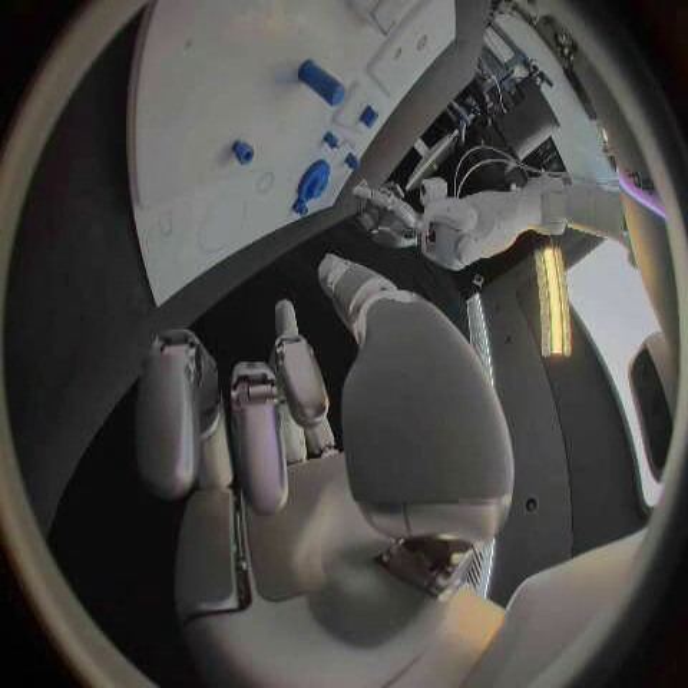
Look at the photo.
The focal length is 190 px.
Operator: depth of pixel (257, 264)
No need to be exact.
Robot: approx. 34 centimetres
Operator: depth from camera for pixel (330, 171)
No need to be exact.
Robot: approx. 28 centimetres
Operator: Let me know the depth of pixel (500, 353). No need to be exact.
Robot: approx. 173 centimetres
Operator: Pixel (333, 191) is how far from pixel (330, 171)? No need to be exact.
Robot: approx. 8 centimetres
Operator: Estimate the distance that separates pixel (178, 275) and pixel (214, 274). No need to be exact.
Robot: approx. 8 centimetres
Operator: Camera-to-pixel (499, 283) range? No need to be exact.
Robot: approx. 212 centimetres
